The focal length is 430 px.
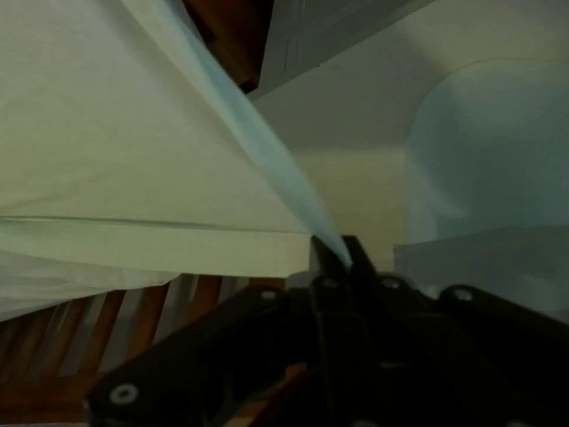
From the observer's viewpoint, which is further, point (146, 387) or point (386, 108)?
point (386, 108)

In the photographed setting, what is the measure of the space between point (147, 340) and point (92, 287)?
10.6 cm

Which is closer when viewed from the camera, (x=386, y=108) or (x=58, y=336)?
(x=386, y=108)

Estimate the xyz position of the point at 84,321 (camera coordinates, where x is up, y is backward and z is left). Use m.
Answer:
(-0.164, -0.637, 0.303)

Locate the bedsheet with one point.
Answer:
(78, 136)

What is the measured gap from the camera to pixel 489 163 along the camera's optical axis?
0.445 metres

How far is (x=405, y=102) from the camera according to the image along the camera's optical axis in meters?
0.433

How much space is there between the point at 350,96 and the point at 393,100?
4.2 centimetres

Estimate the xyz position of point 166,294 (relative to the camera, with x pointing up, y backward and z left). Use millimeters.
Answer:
(-107, -565, 157)

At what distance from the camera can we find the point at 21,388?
1.986 ft

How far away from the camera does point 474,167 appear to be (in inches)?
17.79

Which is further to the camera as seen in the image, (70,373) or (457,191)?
(70,373)

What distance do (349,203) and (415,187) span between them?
71mm

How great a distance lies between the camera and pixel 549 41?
1.243 ft

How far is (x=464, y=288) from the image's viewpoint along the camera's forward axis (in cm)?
12.8

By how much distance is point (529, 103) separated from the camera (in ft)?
1.360

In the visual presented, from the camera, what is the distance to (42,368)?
2.020 ft

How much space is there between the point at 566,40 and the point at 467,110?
89 mm
